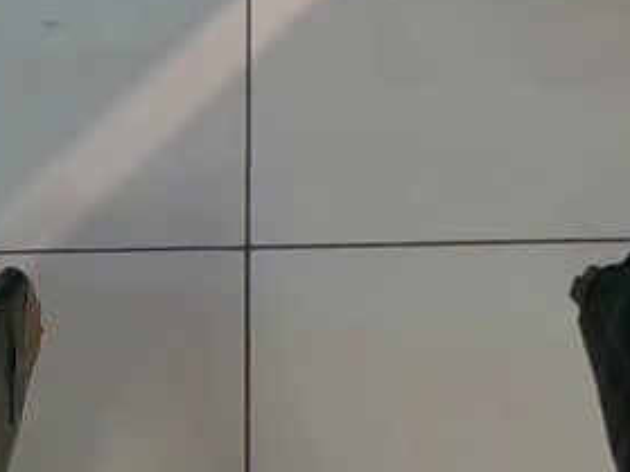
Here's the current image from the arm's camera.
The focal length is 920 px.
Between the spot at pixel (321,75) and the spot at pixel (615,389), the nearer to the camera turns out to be the spot at pixel (615,389).
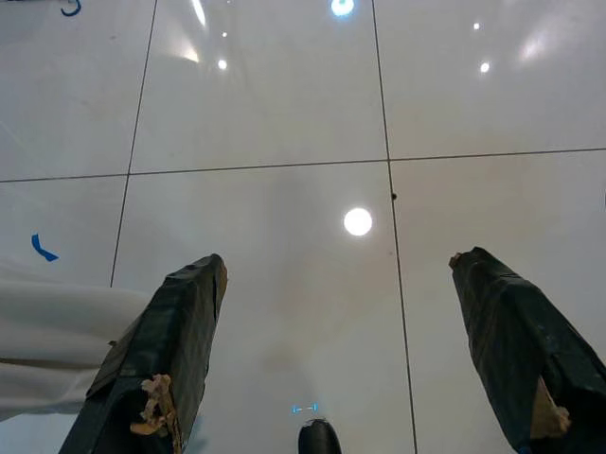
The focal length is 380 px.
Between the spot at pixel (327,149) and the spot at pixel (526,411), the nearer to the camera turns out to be the spot at pixel (526,411).
